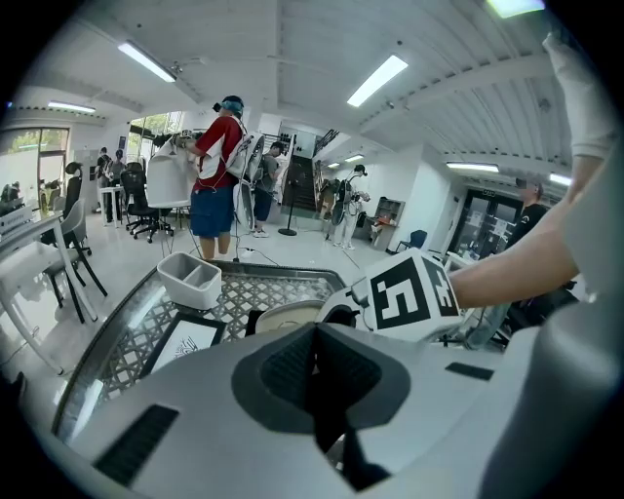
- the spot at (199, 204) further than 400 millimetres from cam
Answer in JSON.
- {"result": true}
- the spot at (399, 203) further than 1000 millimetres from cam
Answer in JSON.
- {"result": true}
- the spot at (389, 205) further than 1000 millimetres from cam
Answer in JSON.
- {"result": true}
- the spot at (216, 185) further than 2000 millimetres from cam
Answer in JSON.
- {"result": false}
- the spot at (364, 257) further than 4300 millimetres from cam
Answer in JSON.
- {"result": false}
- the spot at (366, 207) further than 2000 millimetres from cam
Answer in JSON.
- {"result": true}
